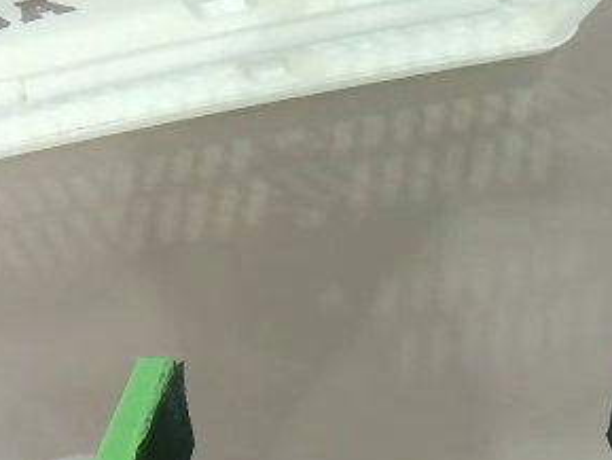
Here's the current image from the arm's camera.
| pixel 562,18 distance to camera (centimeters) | 24 |
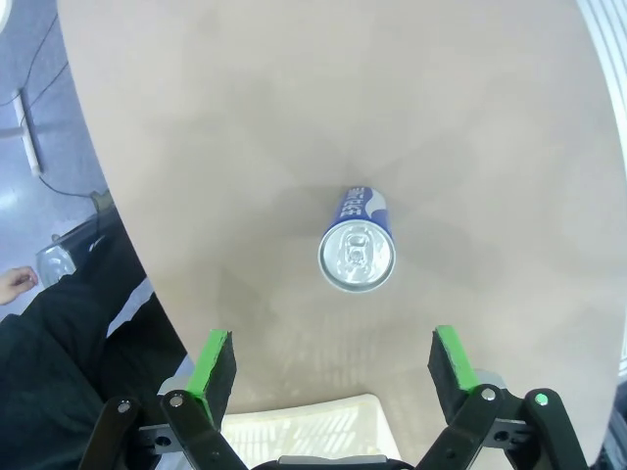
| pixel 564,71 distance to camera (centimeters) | 27 |
